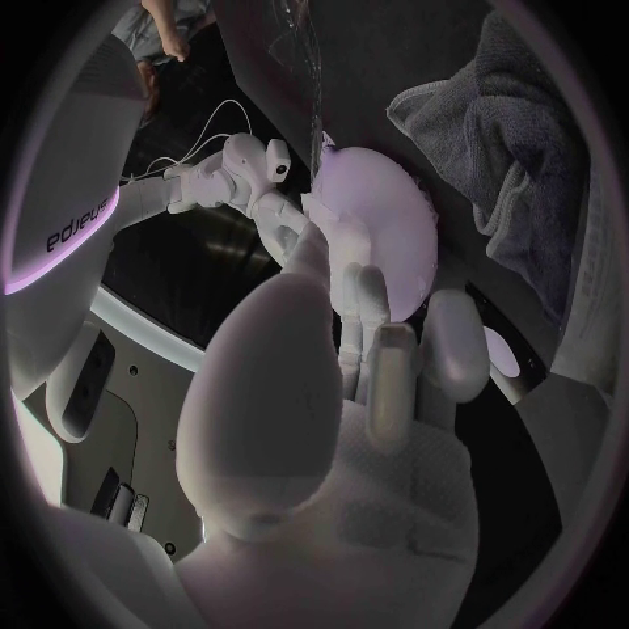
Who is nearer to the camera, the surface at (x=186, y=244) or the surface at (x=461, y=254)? The surface at (x=461, y=254).
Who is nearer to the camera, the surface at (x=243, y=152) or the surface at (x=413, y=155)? The surface at (x=413, y=155).
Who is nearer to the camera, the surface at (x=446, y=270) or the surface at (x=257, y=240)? The surface at (x=446, y=270).
